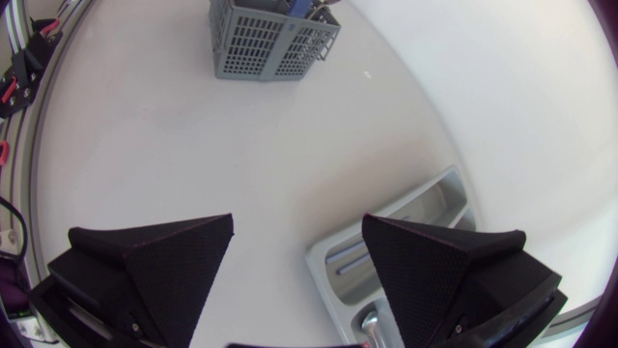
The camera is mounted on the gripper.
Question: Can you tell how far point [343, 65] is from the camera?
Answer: 16.9 inches.

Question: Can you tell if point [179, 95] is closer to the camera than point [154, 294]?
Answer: Nope.

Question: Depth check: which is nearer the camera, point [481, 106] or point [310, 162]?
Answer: Point [310, 162].

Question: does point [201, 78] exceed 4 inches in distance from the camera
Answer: Yep.

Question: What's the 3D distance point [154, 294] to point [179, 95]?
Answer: 10.3 inches.

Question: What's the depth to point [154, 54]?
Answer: 9.7 inches.

